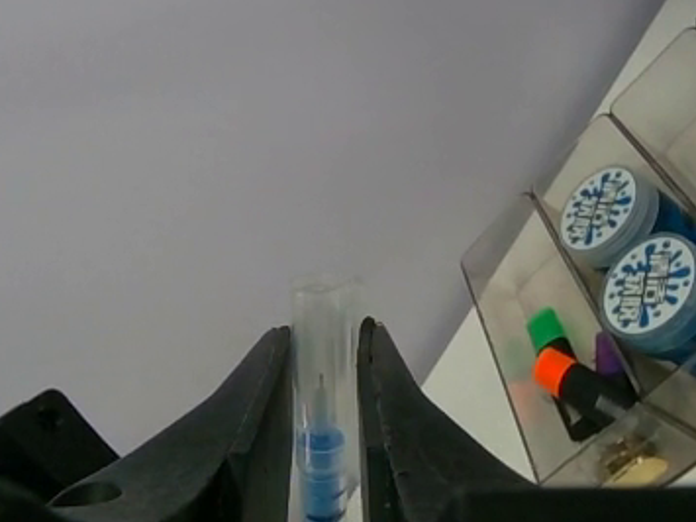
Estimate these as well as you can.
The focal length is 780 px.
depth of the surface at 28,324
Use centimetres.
Depth: 57.4 cm.
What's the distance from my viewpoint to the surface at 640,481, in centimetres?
Roughly 41.3 cm.
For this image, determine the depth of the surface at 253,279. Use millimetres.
It's roughly 622 mm from the lens.
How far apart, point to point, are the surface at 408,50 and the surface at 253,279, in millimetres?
I'd say 221 mm.
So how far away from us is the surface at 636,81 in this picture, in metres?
About 0.532 m from the camera.
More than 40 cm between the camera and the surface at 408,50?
yes
